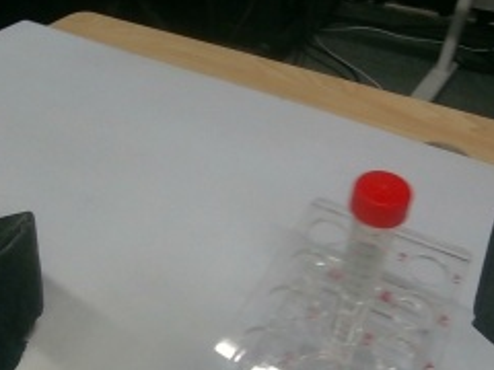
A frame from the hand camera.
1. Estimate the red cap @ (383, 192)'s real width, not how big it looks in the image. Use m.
0.02 meters, roughly.
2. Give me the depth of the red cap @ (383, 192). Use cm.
It's 16 centimeters away.
